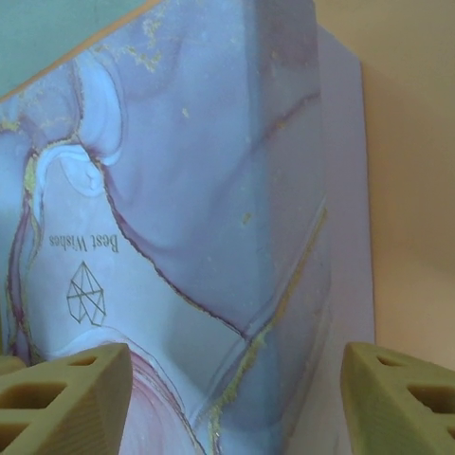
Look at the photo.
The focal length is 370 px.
If the image is split into two equal columns numbered 0 and 1 from the right, which holds the paper seen at (x=445, y=142), column 0 or column 1? column 0
To push the paper seen at (x=445, y=142) off the farther of the photo's left and right edges, which side of it do I poke, left or right? right
